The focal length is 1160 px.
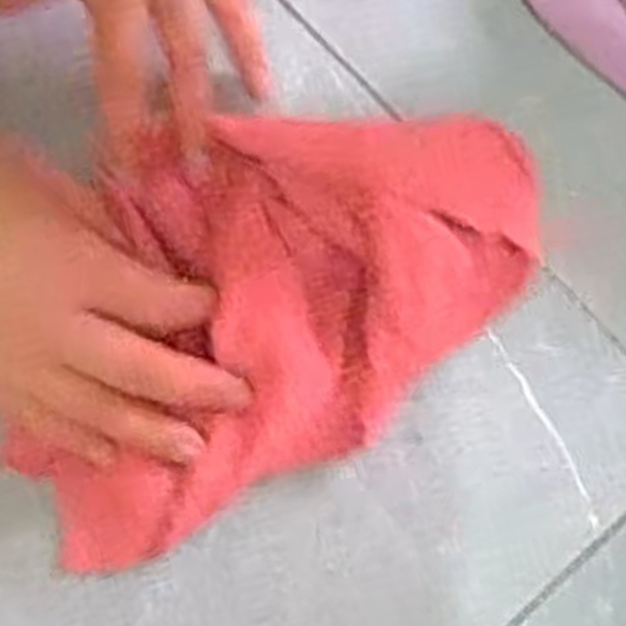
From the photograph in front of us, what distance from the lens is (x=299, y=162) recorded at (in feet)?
1.533

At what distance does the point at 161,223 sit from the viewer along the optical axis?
461 millimetres

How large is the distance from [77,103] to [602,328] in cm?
23.0

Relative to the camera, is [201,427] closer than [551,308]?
Yes

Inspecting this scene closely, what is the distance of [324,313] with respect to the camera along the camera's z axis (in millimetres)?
450

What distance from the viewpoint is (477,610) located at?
0.445m

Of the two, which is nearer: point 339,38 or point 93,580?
point 93,580

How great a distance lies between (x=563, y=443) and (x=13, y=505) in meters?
0.217

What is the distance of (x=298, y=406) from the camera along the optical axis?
1.444ft

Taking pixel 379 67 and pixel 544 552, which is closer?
pixel 544 552

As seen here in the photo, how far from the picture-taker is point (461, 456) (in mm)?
462

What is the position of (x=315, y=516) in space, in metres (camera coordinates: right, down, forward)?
(0.001, 0.079, 0.452)

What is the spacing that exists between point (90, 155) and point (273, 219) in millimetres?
77

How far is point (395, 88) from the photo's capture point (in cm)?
50.3

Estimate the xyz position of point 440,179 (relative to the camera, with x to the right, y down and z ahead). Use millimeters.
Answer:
(50, -52, 460)

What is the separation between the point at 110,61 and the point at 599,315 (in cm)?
22.2

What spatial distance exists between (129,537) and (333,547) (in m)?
0.079

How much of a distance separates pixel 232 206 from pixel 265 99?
55 mm

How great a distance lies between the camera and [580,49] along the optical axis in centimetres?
49.6

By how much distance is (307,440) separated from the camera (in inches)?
17.22

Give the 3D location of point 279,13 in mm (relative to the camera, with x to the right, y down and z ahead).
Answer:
(-14, -128, 500)
